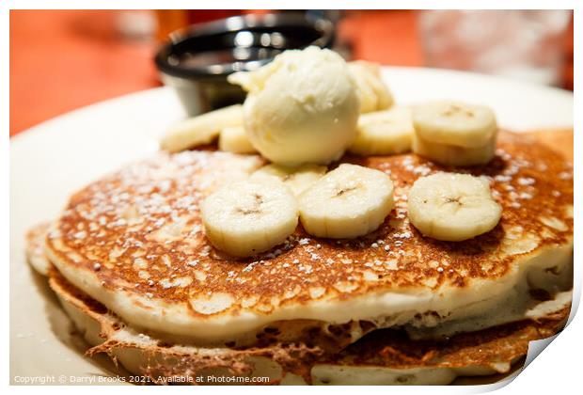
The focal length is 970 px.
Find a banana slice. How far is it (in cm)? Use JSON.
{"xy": [249, 217], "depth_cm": 27.8}
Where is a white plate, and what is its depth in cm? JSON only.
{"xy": [134, 139], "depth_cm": 41.2}
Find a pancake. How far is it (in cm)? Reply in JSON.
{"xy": [309, 272], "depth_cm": 27.2}
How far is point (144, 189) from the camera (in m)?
0.323
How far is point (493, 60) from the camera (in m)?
0.478
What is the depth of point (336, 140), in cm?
30.4
